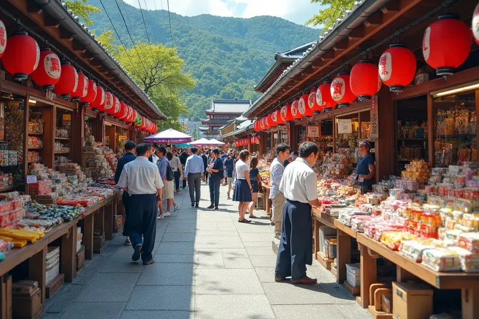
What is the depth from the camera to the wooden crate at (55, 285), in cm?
600.4
